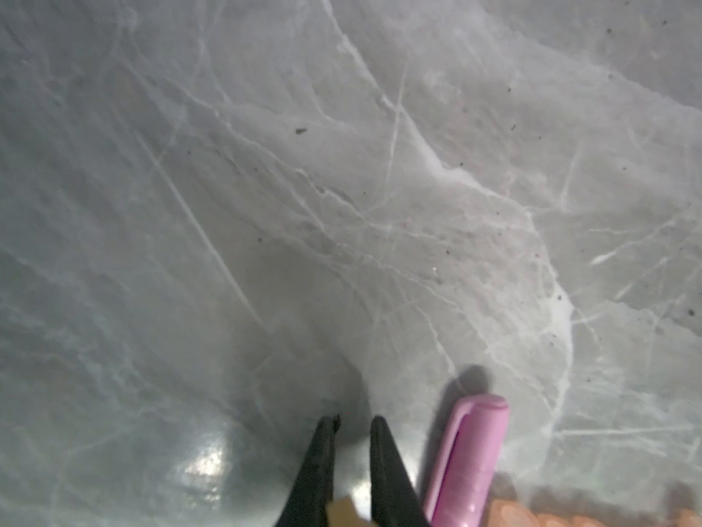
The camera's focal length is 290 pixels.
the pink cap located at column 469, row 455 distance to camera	0.092 m.
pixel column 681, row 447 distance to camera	0.115 m.
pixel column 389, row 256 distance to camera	0.098 m.
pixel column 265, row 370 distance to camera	0.093 m.
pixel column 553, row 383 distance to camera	0.107 m.
